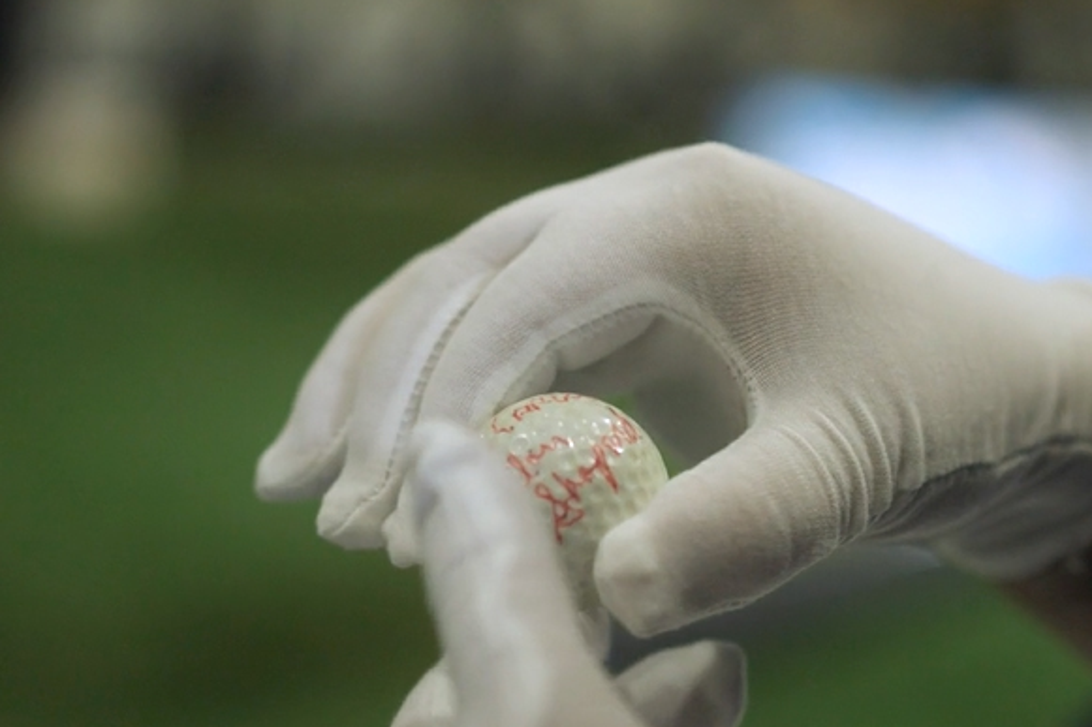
Work out how long the golf ball at 577,472 is. Answer: about 4.2cm
What distance separates the golf ball at 577,472 from the camera? Answer: about 40.2cm
